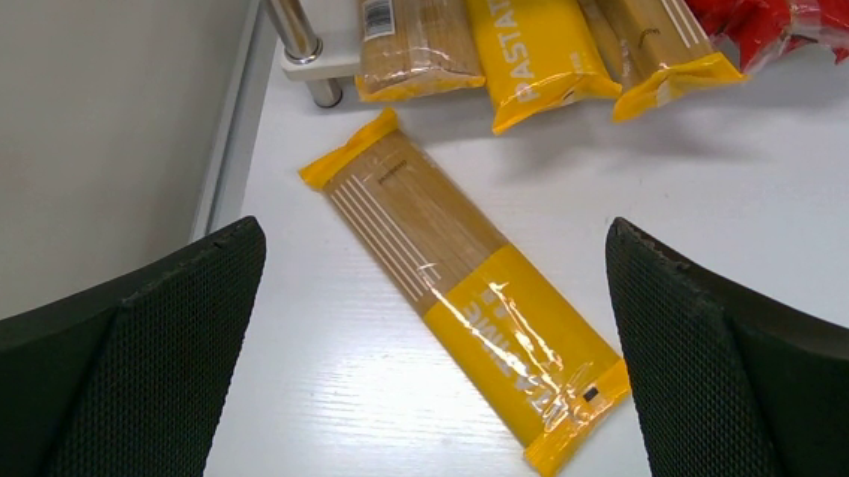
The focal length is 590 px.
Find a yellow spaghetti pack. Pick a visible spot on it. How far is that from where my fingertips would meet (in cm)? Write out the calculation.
Where the fingertips would meet: pixel (430, 227), depth ≈ 14.9 cm
Yellow spaghetti pack: pixel (546, 371), depth ≈ 37.0 cm
Ahead = object depth − fingertip depth = 37.0 − 14.9 = 22.1 cm
Right of the fingertips ≈ 6.4 cm
Down from the fingertips ≈ 11.6 cm
Straight-line distance = √(ahead² + right² + down²) = √(22.1² + 6.4² + 11.6²) = 25.8 cm
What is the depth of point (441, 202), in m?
0.432
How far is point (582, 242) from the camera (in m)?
0.434
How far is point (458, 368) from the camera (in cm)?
39.9
